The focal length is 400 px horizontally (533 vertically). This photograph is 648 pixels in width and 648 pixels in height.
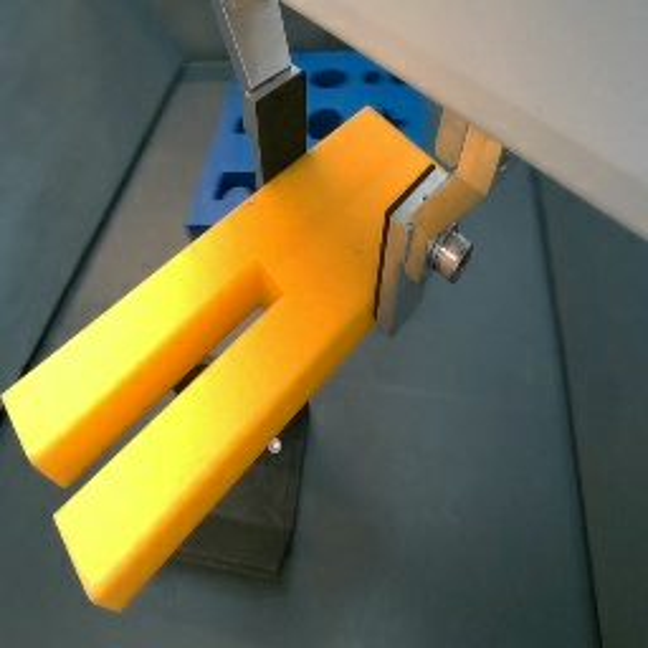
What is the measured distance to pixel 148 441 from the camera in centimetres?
11.2

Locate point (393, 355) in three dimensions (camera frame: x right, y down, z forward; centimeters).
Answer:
(6.9, 2.1, 35.4)

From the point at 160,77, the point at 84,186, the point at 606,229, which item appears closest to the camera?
the point at 606,229

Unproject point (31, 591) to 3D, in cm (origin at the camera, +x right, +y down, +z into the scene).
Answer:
(-21.7, 15.2, 29.7)

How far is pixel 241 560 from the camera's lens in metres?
0.258

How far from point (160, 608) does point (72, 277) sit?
286mm

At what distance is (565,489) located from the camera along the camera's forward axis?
0.291m

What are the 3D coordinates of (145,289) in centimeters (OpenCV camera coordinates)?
(-5.7, -0.9, 13.2)

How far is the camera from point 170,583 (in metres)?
0.290

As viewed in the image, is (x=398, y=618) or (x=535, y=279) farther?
(x=535, y=279)

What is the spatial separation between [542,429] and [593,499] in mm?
50

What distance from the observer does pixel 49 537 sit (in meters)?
0.313

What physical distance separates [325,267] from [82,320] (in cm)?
36.6

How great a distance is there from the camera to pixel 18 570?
0.998 ft

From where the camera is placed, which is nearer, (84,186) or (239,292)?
(239,292)

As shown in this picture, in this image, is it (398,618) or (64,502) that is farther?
(64,502)

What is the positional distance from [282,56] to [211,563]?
0.233 m

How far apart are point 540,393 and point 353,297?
26.4 centimetres

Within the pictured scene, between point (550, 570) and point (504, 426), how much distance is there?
8.1 centimetres

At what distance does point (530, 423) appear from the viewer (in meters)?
0.315

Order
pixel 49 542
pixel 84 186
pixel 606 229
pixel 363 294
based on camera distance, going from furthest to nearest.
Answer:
pixel 84 186 > pixel 606 229 > pixel 49 542 > pixel 363 294

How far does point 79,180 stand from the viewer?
0.456m

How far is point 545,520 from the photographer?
28.4 cm
